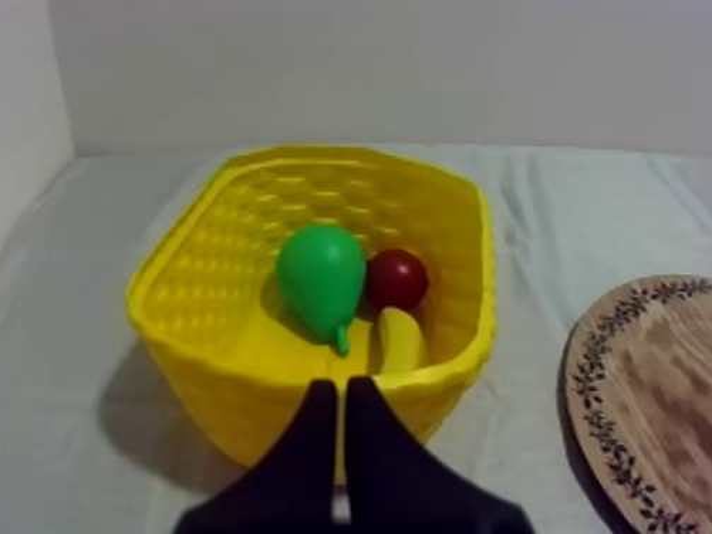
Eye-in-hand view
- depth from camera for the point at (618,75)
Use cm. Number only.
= 59.8
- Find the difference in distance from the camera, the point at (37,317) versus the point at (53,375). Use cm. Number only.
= 5.6
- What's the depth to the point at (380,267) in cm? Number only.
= 39.0
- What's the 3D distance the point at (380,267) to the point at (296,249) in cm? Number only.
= 6.1
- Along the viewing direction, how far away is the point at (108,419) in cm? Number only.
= 33.6
